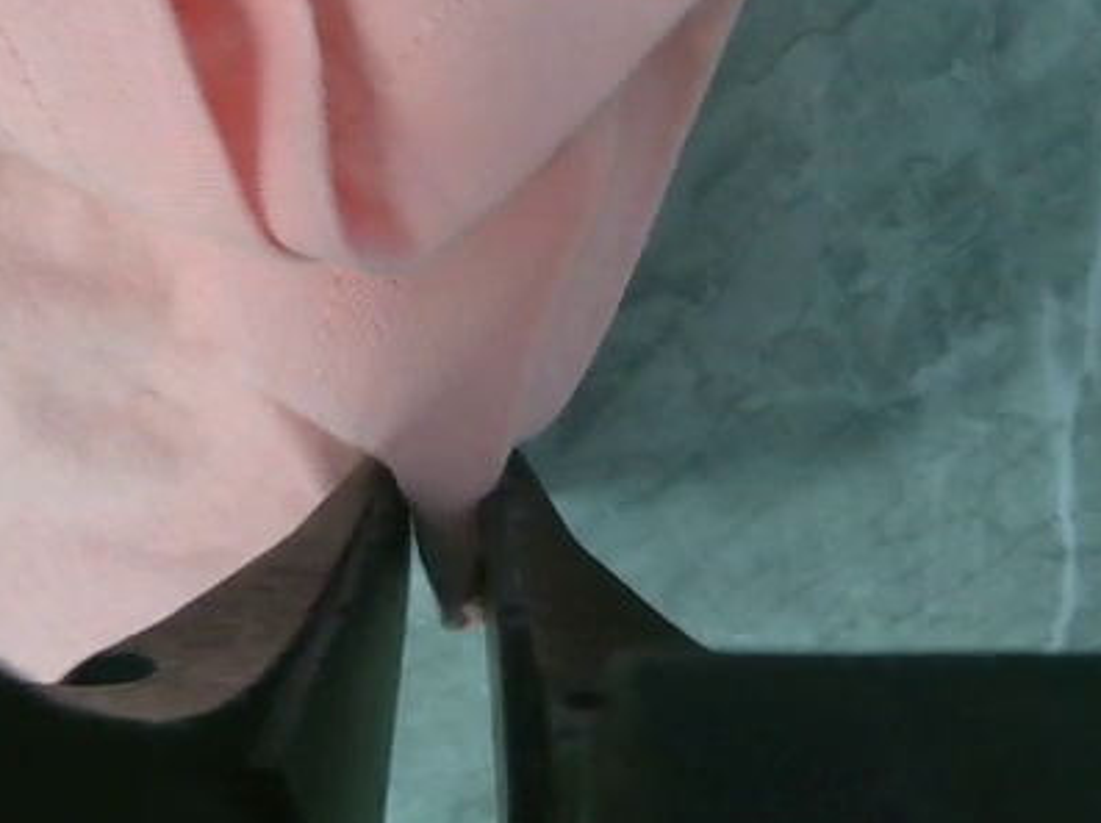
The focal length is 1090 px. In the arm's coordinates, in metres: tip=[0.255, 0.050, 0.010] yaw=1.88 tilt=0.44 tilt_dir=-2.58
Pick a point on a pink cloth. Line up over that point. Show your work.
Pink cloth: at (140, 103)
Where the gripper would land: (445, 476)
Error right in the picture ≈ -0.038 m
Error up in the picture ≈ 0.050 m
Picture right, in the arm's axes = (cos(yaw), sin(yaw)) = (cos(1.88), sin(1.88)) = (-0.304, 0.953)
Picture up, in the arm's axes = (-sin(yaw), cos(yaw)) = (-0.953, -0.304)
Move = error right · picture right + error up · picture up = -0.038 · (-0.304, 0.953) + 0.050 · (-0.953, -0.304) = (-0.036, -0.051) m
New position = tip + move = (0.255, 0.050) + (-0.036, -0.051) = (0.219, -0.001) m
Distance to move = √((-0.036)² + (-0.051)²) = 0.062 m
Lined up before the move (within 0.02 m)? 0.062 ≥ 0.02, so no
